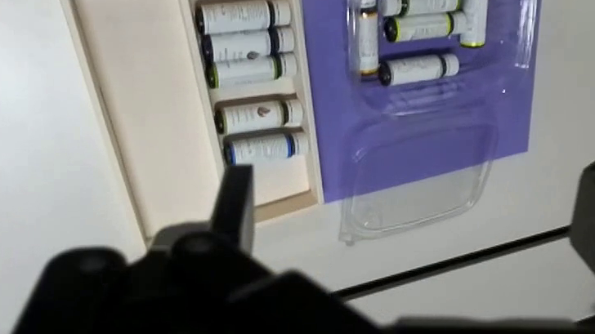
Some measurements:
the spot at [410, 128] depth (inches): 24.4
the spot at [270, 288] depth (inches): 3.8
the flat wooden-framed tray at [131, 79] depth (inches): 19.6
the spot at [561, 169] depth (inches): 28.4
the spot at [198, 175] depth (inches): 22.0
